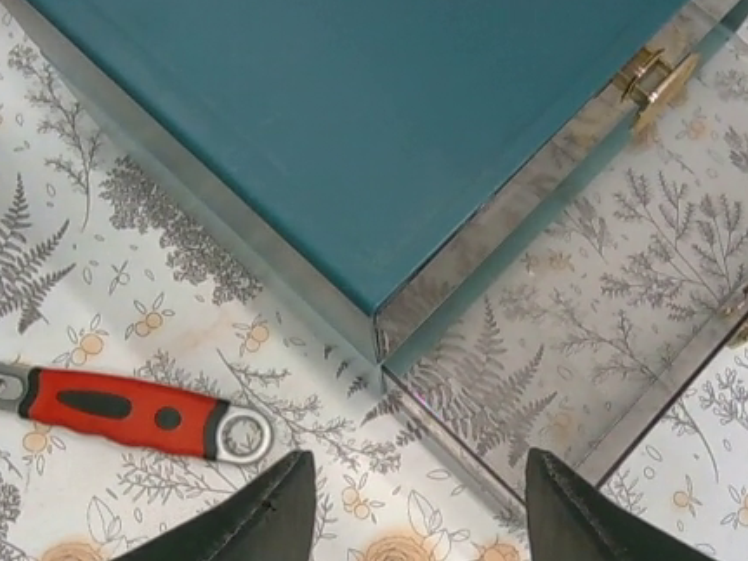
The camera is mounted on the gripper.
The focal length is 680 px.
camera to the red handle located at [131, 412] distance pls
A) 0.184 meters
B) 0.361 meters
B
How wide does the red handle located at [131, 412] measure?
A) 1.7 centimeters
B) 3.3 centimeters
B
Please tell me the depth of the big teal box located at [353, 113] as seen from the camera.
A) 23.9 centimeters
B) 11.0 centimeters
A
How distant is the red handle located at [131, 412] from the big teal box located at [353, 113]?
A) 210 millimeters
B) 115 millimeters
A
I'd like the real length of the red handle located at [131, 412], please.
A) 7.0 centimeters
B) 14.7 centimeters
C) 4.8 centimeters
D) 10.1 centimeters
D
